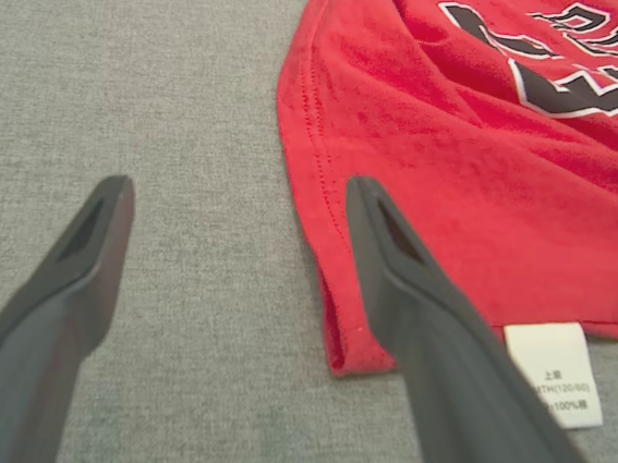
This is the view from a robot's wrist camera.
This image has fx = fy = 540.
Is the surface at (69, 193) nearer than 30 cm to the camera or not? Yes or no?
yes
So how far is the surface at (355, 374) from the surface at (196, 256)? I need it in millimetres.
~60 mm
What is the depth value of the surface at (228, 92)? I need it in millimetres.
~222 mm
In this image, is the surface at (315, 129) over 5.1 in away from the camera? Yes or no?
yes
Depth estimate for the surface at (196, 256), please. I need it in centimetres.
~17.3 cm
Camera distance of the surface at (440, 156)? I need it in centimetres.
~21.9 cm
